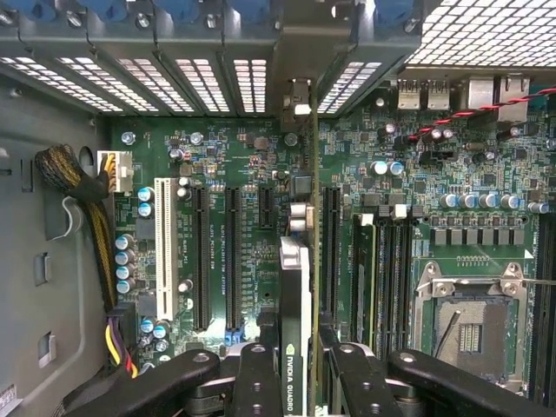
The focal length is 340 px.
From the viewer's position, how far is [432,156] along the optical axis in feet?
0.675

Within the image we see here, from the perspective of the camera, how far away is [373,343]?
0.729 ft

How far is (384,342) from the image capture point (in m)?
0.223

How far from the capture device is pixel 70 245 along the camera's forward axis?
18.0cm

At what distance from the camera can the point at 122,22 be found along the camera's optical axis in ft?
0.333

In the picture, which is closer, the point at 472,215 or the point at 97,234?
the point at 97,234

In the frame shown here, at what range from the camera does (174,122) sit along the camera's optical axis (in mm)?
212

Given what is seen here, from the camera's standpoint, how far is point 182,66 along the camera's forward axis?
0.125 meters

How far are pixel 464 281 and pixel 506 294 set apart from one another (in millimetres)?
31

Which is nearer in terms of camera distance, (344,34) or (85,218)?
(344,34)

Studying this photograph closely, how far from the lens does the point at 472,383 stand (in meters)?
0.086

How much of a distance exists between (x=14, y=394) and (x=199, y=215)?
119mm

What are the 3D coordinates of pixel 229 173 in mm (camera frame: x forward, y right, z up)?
(215, -30, 25)

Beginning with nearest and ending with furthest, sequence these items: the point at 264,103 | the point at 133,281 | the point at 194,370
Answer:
the point at 194,370
the point at 264,103
the point at 133,281

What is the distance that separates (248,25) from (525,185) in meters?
0.212

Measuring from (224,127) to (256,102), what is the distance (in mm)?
43

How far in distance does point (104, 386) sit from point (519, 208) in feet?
0.868

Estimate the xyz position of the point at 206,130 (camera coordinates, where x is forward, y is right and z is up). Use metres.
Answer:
(0.213, -0.044, 0.051)

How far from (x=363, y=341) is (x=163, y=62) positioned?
0.197 metres

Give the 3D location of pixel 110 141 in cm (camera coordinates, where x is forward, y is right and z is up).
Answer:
(21.2, -10.4, 4.5)

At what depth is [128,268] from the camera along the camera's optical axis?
0.211 metres

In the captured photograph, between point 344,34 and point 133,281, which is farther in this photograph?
point 133,281

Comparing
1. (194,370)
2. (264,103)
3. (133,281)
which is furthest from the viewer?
(133,281)
